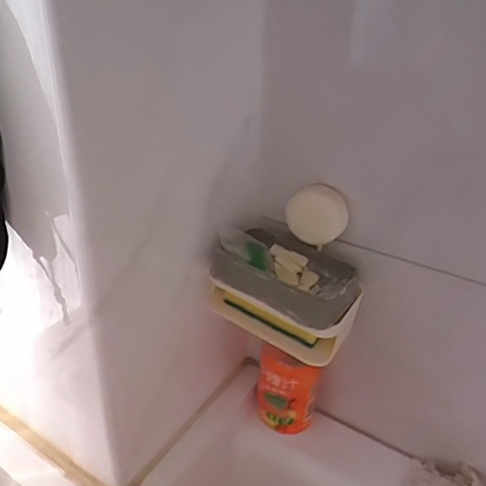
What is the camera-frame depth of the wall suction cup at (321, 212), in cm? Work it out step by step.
Edges: (317, 183), (317, 248)
True span parallel to the image plane ≈ 6.2 cm
Apparent span = 248 - 183 = 65 px
Focal length ≈ 520 px
Depth = focal length * true span / apparent span = 520 * 6.2 / 65 = 49.6 cm
